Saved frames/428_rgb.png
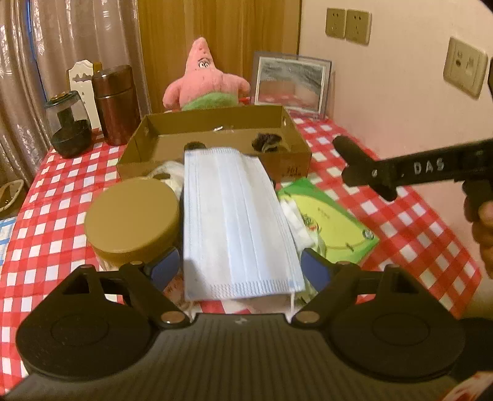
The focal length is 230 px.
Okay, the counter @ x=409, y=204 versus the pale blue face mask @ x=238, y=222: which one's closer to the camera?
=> pale blue face mask
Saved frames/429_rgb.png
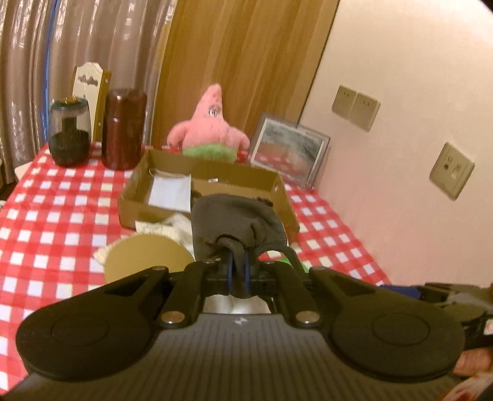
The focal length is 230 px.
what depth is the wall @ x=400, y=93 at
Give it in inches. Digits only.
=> 16.3
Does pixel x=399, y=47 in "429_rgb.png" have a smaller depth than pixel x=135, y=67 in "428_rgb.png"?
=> Yep.
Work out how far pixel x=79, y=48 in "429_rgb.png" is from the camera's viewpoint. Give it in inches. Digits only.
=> 36.7
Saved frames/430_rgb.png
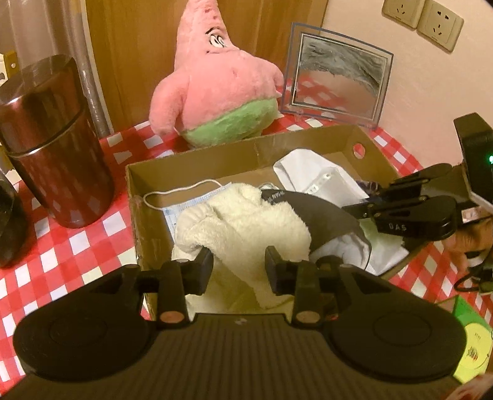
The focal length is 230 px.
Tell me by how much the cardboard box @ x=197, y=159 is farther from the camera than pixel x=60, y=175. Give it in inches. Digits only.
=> 3.3
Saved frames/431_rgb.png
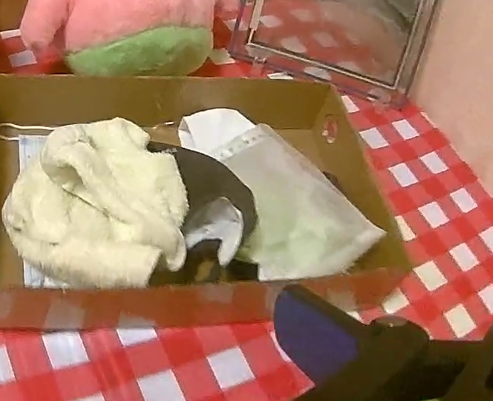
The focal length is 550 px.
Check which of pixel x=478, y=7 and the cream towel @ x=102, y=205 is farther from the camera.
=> pixel x=478, y=7
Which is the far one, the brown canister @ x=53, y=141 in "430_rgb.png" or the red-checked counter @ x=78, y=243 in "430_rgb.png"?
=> red-checked counter
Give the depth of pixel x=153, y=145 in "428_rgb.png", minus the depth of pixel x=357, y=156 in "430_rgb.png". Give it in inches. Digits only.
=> 6.4
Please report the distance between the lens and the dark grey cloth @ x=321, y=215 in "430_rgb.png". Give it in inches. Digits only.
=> 7.9
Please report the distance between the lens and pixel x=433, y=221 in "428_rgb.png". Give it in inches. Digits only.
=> 12.7
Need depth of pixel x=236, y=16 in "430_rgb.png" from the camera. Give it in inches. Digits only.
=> 12.2
